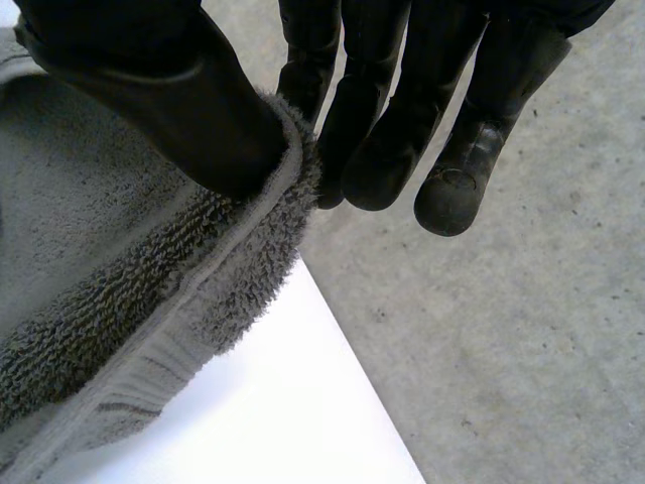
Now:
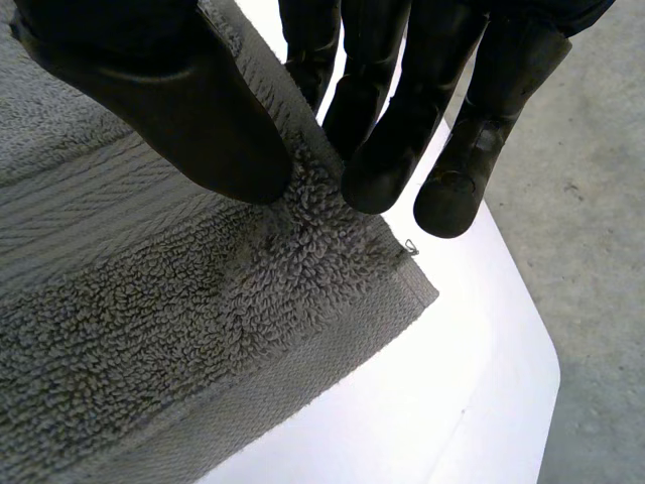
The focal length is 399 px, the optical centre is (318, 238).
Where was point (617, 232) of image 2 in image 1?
[510, 465]
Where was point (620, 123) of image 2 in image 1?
[492, 373]
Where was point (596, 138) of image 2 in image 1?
[477, 383]
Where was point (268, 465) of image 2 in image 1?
out of view
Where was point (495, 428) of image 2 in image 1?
out of view
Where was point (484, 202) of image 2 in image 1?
[397, 432]
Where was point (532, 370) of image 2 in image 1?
out of view
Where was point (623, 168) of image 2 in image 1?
[502, 409]
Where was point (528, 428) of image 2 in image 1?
out of view
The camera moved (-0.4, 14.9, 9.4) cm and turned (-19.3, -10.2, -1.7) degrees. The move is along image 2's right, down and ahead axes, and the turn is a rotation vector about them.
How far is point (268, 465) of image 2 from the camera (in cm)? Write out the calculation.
In image 1: out of view, so can't triangulate
Depth by eye ≈ 22.3 cm
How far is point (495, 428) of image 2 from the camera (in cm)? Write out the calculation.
In image 1: out of view, so can't triangulate
Depth by eye ≈ 39.0 cm
